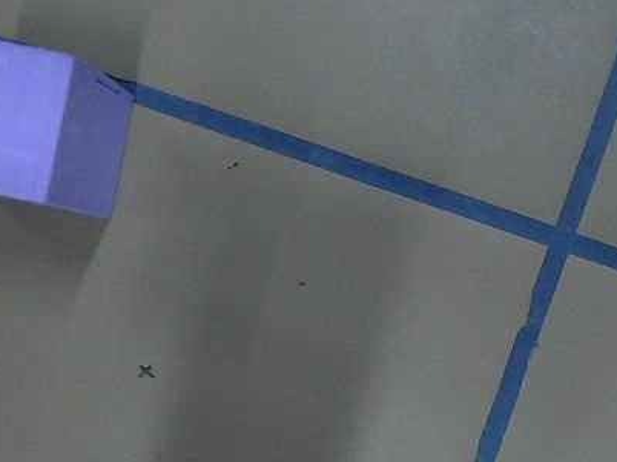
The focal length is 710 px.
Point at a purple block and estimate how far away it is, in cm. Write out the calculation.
Pixel: (19, 122)
Endpoints: (5, 195), (35, 48)
Span in pixels = sqrt((35 - 5)^2 + (195 - 48)^2) = 150 px
Real span: about 5.8 cm
Depth = focal length * real span / span in pixels = 710 * 5.8 / 150 = 27.5 cm
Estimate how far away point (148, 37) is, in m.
0.335
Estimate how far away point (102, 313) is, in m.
0.335
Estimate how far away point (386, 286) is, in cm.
33.4
